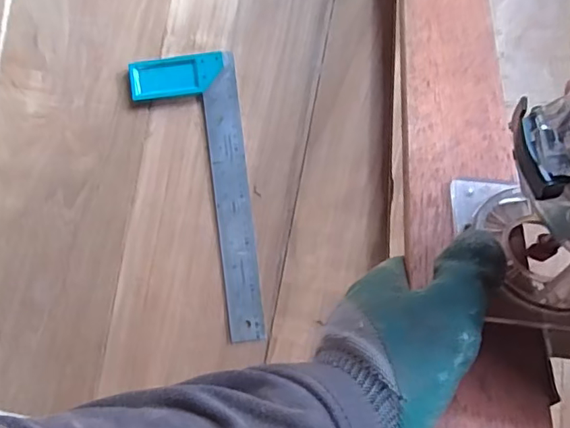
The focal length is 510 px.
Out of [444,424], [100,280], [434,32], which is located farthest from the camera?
[100,280]

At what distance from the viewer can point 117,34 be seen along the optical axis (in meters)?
0.563

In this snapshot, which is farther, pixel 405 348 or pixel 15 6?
pixel 15 6

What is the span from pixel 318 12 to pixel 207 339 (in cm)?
36.8

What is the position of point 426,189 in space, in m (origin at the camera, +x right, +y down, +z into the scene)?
(0.082, -0.014, 0.305)

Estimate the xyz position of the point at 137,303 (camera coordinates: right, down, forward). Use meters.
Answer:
(-0.159, 0.097, 0.541)

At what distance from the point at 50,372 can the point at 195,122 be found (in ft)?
1.032

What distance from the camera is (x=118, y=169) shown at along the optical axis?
1.814ft

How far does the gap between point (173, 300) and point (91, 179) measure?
16.1 cm

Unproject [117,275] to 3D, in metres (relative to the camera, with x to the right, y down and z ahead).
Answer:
(-0.183, 0.067, 0.544)

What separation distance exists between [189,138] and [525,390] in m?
0.409

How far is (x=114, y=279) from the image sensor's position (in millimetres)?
543

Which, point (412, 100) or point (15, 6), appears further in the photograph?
point (15, 6)

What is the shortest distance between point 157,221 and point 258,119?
155mm

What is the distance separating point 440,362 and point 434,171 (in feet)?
0.438

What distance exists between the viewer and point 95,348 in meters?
0.537

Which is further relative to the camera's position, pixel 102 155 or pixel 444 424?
pixel 102 155

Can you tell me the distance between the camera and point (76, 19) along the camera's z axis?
1.860ft

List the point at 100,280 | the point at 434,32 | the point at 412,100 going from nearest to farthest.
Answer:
the point at 412,100 → the point at 434,32 → the point at 100,280

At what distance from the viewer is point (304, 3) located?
0.560 m

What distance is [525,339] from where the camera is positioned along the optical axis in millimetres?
260

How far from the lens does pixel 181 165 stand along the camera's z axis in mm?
551

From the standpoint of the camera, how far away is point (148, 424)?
17.8cm
